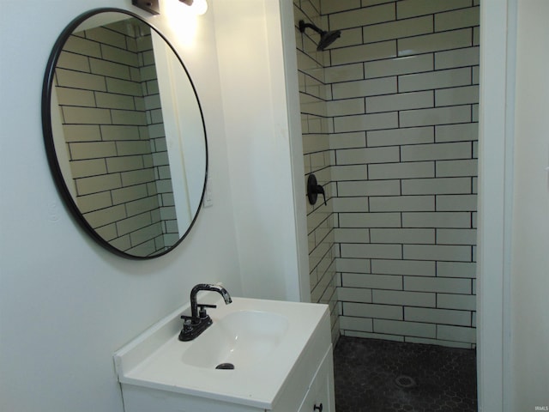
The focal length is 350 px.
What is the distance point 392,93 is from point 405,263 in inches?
40.9

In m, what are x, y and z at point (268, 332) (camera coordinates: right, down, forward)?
(-0.02, 0.44, 1.22)

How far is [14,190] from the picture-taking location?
732 mm

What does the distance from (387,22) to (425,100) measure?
50 centimetres

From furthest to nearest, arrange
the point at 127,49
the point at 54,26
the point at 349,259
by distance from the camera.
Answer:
1. the point at 349,259
2. the point at 127,49
3. the point at 54,26

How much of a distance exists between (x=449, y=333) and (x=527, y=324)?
103 centimetres

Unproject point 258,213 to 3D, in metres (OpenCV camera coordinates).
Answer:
(-0.07, 0.03, 1.52)

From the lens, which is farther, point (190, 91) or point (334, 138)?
point (334, 138)

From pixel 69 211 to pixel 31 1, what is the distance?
1.54 ft

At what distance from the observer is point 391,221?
2.17m

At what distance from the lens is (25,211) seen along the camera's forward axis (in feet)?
2.46

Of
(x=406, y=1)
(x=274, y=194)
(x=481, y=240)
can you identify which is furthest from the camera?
(x=406, y=1)

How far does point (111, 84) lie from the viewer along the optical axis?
98cm

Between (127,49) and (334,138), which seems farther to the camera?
(334,138)

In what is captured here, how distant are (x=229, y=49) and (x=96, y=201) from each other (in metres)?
0.86

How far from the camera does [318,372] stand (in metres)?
1.14

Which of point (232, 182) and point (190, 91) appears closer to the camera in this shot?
point (190, 91)

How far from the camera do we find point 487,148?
1.18 m

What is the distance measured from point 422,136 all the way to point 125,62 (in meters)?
1.64

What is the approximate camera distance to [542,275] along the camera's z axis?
1.18m

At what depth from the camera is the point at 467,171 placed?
77.8 inches

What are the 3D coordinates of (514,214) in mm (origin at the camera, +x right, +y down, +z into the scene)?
(823, 28, 1196)

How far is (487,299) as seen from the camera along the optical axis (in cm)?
126
